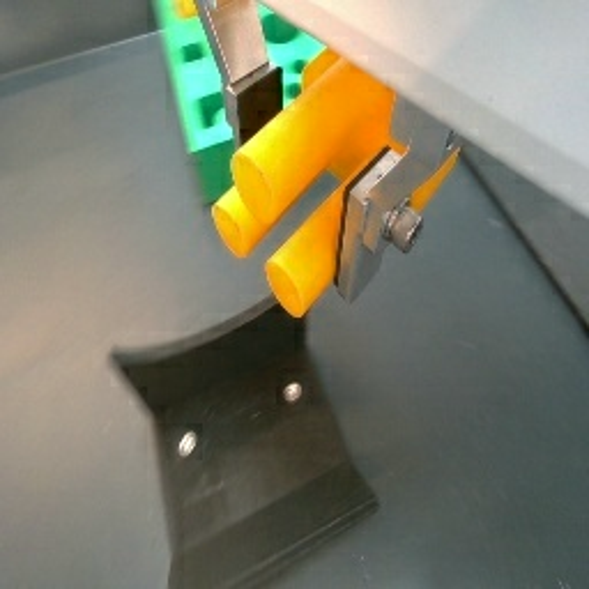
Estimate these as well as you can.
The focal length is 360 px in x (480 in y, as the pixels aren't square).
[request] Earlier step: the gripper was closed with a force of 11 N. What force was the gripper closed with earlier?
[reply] 11 N
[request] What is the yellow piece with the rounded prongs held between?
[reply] The gripper's metal fingers
[request] For the log: distance between pixel <461, 348> and pixel <21, 325>? Measure in millimetres. Leave out the unit.
[reply] 356
[request] Camera-to-pixel <21, 325> range? Measure in millimetres. Leave out the unit.
[reply] 296
[request] How far is pixel <468, 440> away from the point at pixel <240, 438>? Measure in millimetres. Leave out the unit.
[reply] 157
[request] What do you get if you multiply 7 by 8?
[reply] Seven times eight is 56.
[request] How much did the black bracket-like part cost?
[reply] I can't tell its price from a photo.
[request] What's the distance from my viewpoint to the point at pixel <240, 438>? Measure in millimetres. Leave out the unit.
[reply] 245
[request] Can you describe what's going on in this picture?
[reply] A gripper with metal fingers holds a yellow piece with rounded prongs above a grey surface, with a black curved part fixed by two screws below and a green block with holes behind.
